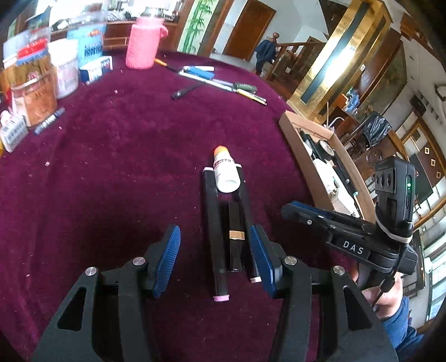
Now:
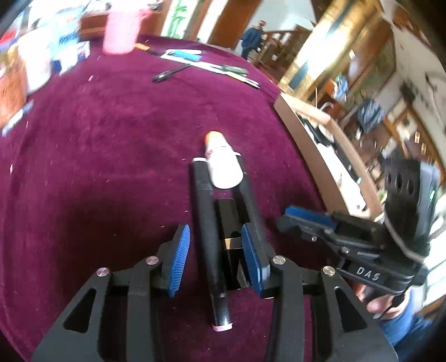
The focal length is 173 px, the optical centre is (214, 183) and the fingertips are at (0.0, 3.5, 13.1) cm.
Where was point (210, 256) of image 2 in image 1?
[214, 244]
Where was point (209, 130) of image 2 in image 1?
[218, 144]
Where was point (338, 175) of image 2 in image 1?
[333, 187]
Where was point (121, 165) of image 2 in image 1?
[146, 170]
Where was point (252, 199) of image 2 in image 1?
[248, 202]
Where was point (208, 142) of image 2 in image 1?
[216, 155]
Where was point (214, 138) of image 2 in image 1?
[221, 152]
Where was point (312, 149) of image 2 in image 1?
[308, 164]
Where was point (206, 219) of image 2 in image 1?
[212, 215]
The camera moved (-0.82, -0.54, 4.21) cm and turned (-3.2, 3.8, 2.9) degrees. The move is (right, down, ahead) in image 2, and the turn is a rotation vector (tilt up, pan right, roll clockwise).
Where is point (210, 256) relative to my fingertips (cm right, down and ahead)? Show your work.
In image 1: (214, 244)
Lens distortion: too large to triangulate
Estimated depth ≈ 11.4 cm
Right of the camera ≈ -0.2 cm
Down from the camera ≈ 5.2 cm
Offset = (right, down, depth) - fingertips = (-0.2, 5.2, 11.4) - (0.0, 3.5, 13.1) = (-0.2, 1.7, -1.7) cm
Between the fingers? maybe
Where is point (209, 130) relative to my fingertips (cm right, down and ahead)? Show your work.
In image 1: (218, 144)
Lens distortion: small
Corrected for the turn = (218, 144) rotated by (3.2, -3.8, -2.9) degrees = (204, 134)
Shift in x = 204 - 209 = -5 px, too small to triangulate
Estimated depth ≈ 20.9 cm
Right of the camera ≈ -0.5 cm
Down from the camera ≈ -6.7 cm
Offset = (right, down, depth) - fingertips = (-0.5, -6.7, 20.9) - (0.0, 3.5, 13.1) = (-0.5, -10.2, 7.8) cm
Between the fingers? no
